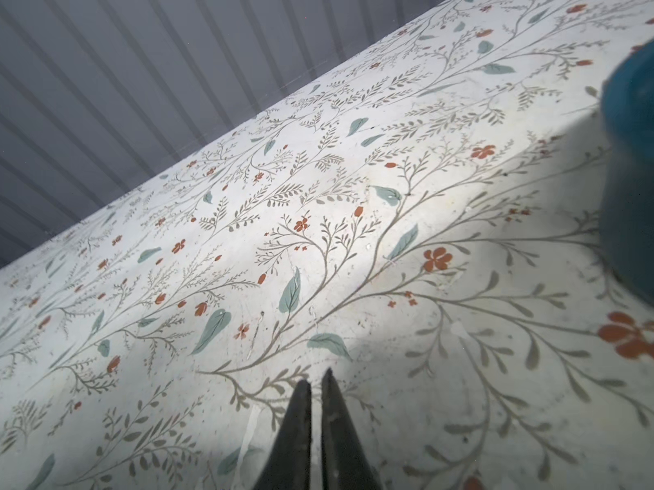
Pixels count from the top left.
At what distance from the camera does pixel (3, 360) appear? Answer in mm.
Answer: 268 mm
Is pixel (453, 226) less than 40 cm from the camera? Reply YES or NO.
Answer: YES
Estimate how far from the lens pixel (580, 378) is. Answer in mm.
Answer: 104 mm
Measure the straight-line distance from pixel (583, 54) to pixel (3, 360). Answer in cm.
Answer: 58 cm
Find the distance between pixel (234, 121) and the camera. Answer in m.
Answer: 0.48 m
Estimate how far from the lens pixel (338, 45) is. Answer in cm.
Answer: 46 cm
